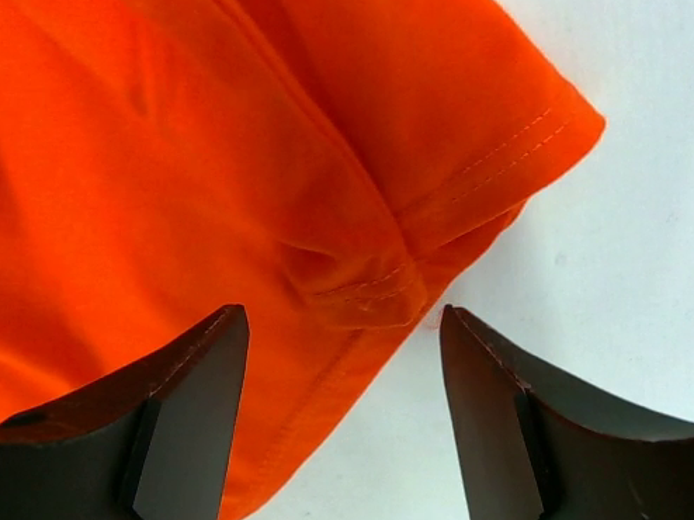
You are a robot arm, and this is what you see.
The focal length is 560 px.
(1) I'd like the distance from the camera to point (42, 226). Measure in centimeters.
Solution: The distance between the lens and point (42, 226) is 16.3 cm.
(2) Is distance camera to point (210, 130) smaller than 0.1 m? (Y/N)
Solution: N
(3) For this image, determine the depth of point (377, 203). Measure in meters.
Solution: The camera is separated from point (377, 203) by 0.153 m.
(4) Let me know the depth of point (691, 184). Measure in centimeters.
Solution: The camera is separated from point (691, 184) by 17.6 cm.
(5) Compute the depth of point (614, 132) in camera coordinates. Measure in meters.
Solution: In camera coordinates, point (614, 132) has a depth of 0.164 m.
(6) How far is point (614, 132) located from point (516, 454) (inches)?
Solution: Taking depth into account, point (614, 132) and point (516, 454) are 4.7 in apart.
